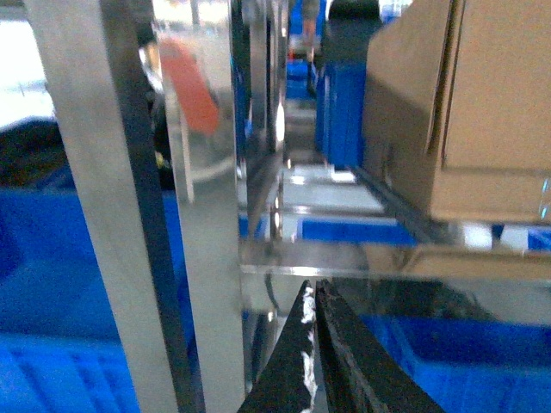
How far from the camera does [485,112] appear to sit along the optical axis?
0.838 ft

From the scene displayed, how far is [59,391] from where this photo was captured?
36.8 cm

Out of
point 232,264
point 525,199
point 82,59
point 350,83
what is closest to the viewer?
point 82,59

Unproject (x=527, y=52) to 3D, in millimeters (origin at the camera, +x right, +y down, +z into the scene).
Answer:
(170, -113, 241)

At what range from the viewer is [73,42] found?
16.1 cm

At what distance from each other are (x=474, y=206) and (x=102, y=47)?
0.920ft

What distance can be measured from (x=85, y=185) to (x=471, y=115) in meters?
0.266

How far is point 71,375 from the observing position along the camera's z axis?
0.357 m

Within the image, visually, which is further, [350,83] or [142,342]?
[350,83]

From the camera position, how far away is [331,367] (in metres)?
0.077

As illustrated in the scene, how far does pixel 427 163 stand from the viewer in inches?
11.66

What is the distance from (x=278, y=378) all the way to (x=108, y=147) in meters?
0.166

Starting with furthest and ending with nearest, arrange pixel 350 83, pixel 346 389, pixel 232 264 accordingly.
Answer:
1. pixel 350 83
2. pixel 232 264
3. pixel 346 389

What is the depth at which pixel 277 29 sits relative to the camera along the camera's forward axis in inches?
32.05

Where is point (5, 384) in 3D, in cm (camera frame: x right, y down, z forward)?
(-29.4, 18.1, 36.7)

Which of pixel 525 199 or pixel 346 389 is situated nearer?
pixel 346 389

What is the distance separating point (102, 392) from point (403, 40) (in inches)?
19.06

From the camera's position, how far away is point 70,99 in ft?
0.570

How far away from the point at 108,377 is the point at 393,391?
1.244 feet

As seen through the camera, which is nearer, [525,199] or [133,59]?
[133,59]

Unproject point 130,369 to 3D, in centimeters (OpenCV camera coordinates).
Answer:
(-12.1, 12.3, 27.3)

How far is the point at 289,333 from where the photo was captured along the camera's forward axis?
0.245 feet

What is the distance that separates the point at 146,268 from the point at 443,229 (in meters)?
0.242
